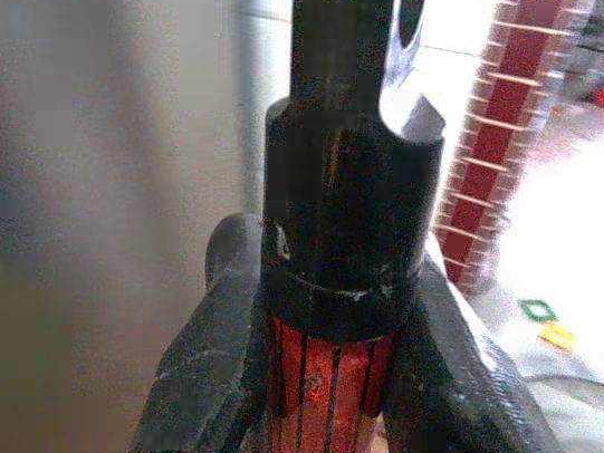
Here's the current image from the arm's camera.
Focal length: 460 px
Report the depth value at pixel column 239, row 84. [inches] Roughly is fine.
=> about 23 in
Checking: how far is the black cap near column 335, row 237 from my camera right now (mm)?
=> about 58 mm
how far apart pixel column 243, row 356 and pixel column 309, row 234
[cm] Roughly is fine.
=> about 2 cm
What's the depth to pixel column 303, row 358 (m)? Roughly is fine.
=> about 0.07 m
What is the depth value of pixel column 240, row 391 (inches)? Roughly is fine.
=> about 2 in
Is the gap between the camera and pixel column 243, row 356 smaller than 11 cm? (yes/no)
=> yes
